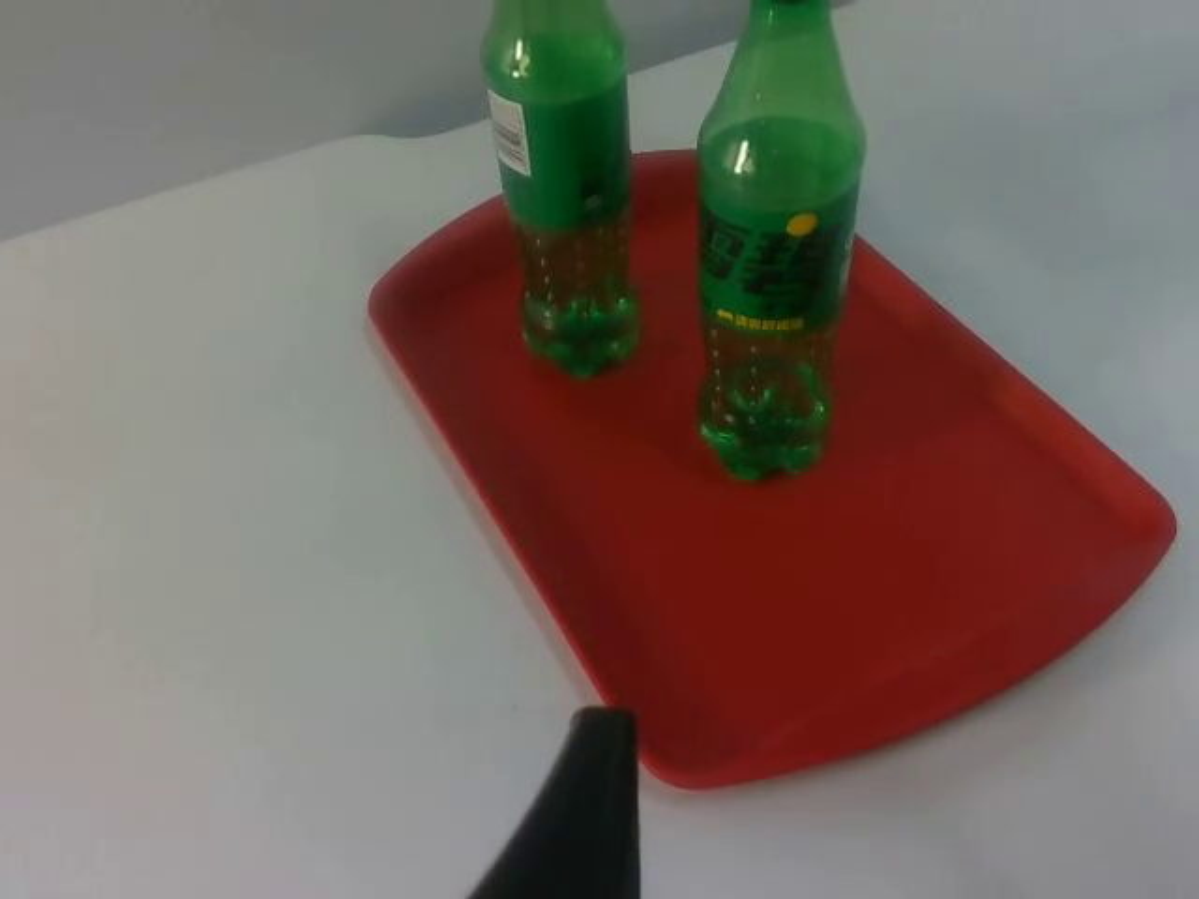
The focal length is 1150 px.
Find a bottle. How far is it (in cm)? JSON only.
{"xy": [780, 135], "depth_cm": 40.4}
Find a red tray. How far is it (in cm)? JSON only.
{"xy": [780, 626], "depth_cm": 48.0}
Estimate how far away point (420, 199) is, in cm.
70.7
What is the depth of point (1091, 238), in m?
0.649
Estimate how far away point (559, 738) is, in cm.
45.3
